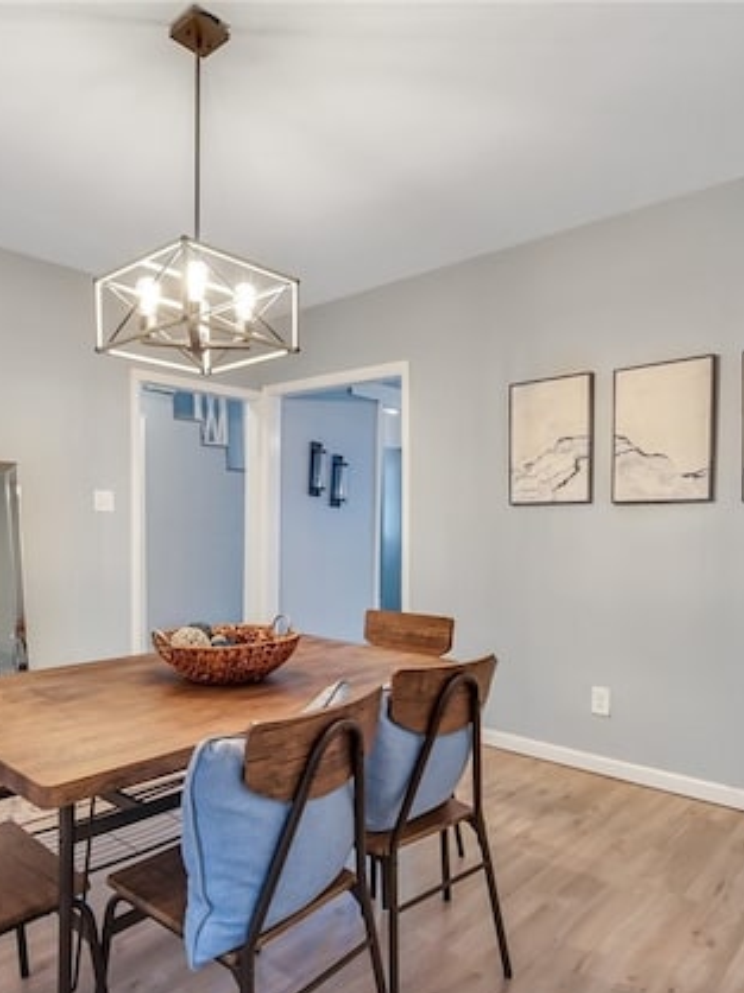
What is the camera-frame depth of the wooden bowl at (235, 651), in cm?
174.5
